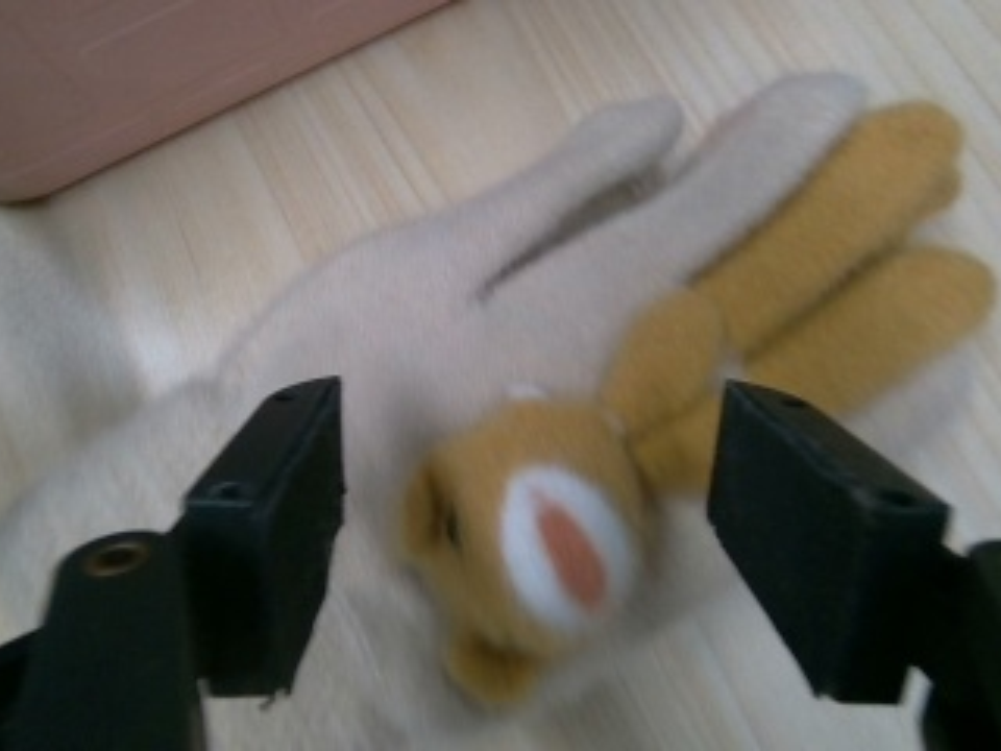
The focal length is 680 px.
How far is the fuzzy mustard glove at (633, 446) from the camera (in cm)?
13.3
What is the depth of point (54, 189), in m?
0.174
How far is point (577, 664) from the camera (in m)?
0.142
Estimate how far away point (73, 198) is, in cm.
17.8
